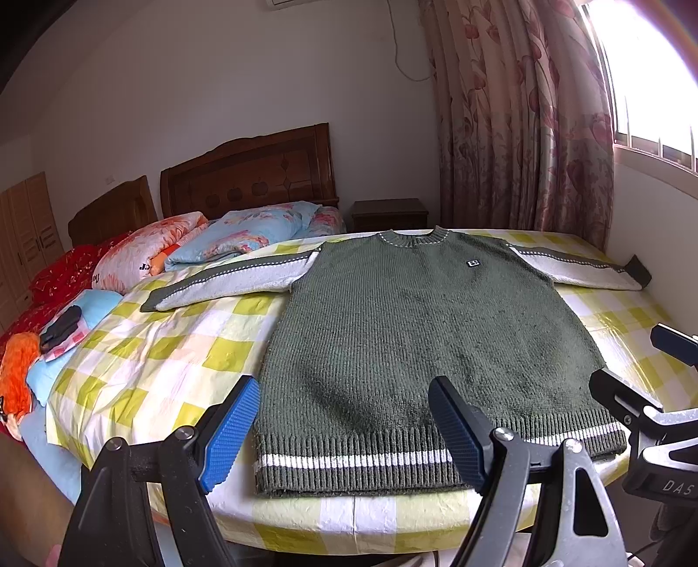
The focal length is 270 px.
Q1. From the camera's point of view, which is nearer: the point at (294, 335) or the point at (521, 188)?
A1. The point at (294, 335)

Q2. From the camera, how far is the checked bedspread at (165, 345)? Spell it out.
A2. Thirty-three centimetres

Q3. Less than 20 centimetres between the lens and the point at (220, 452)?
A3. Yes

Q4. Estimate depth: the point at (227, 491). Spell it out.
A4. Seventeen centimetres

Q5. From this vantage point, how far off is the point at (183, 176)? Spell it out.
A5. One hundred sixty-eight centimetres

Q6. What distance separates the point at (365, 286) from the camera? Spell it out.
A6. Thirty-eight centimetres

Q7. distance from camera to the point at (153, 267)? Spell it out.
A7. Ninety-seven centimetres

